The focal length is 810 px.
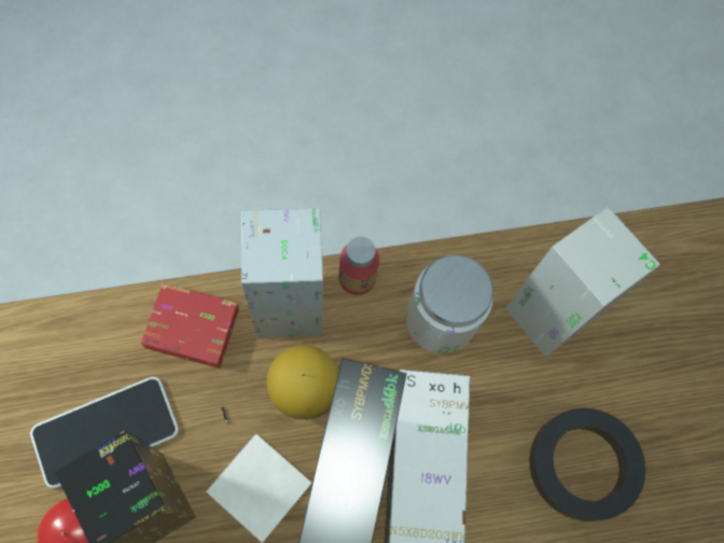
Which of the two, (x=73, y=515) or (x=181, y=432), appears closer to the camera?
(x=73, y=515)

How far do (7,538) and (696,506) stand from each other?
2.364 feet

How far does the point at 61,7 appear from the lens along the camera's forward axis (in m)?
1.750

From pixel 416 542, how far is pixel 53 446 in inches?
15.48

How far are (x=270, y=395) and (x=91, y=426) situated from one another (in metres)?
0.200

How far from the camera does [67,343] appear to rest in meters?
0.887

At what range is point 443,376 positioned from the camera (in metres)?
0.826

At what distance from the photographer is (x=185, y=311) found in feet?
2.891

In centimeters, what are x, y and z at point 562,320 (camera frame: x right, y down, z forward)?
(20.0, 4.9, 81.5)

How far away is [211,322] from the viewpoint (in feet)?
2.882

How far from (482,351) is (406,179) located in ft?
2.606

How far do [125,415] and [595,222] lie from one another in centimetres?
52.0

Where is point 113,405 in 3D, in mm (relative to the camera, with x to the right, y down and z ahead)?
(-269, 145, 859)

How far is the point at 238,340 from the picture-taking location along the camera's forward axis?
2.947 feet

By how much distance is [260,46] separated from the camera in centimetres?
174.0

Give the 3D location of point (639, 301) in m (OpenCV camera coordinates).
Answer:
(0.316, 0.034, 0.938)

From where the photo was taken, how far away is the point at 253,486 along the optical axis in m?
0.844

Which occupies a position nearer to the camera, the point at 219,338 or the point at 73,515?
the point at 73,515

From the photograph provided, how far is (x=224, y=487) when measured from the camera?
0.842m

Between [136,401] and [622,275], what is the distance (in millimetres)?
513
